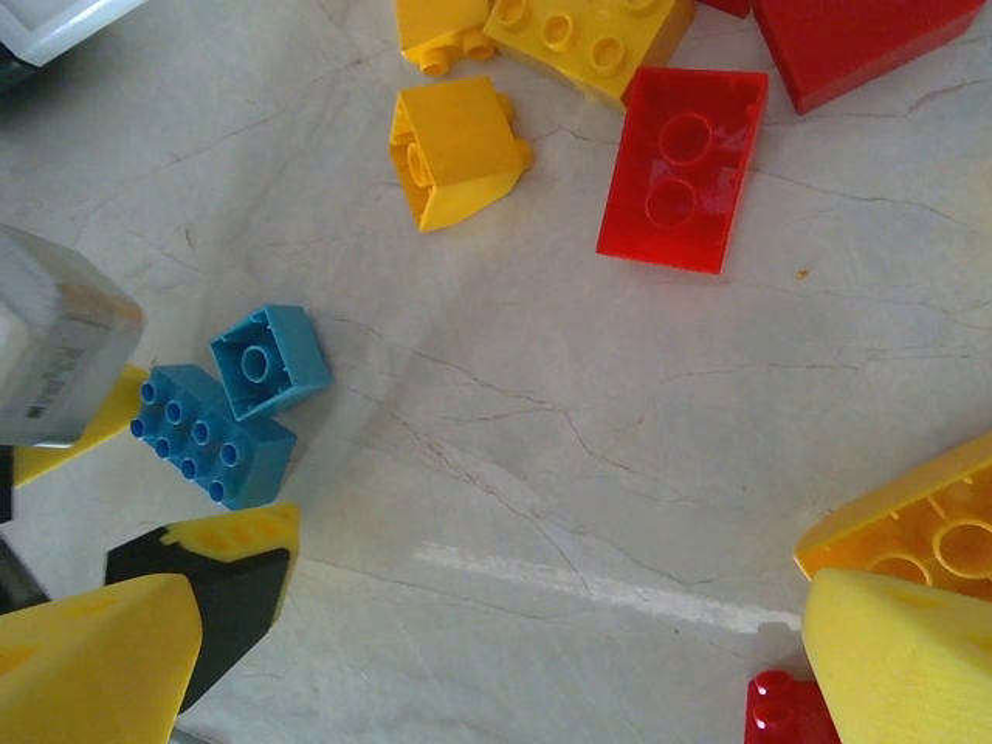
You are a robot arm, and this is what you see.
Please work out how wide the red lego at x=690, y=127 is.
1.2 inches

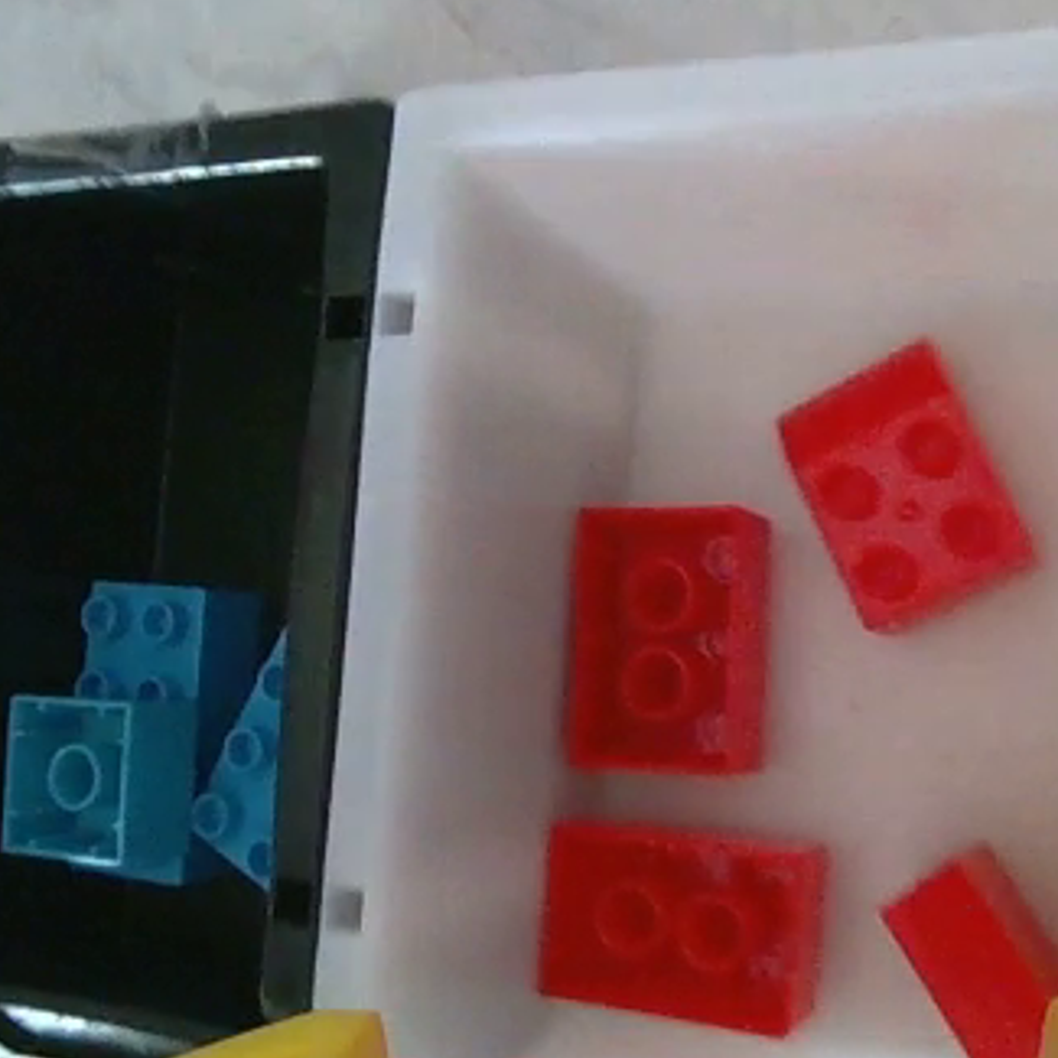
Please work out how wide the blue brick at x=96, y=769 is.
1.4 inches

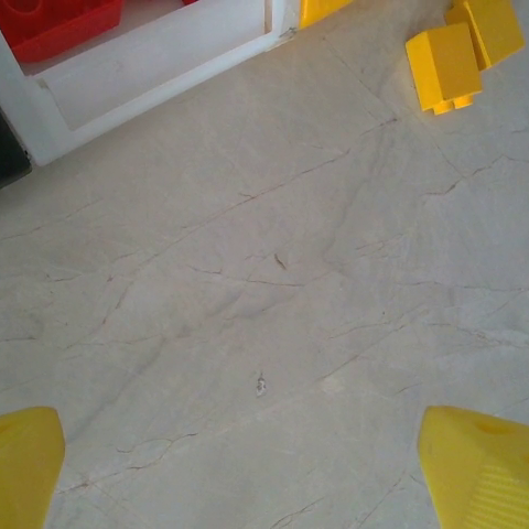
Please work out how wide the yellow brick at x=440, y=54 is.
1.3 inches

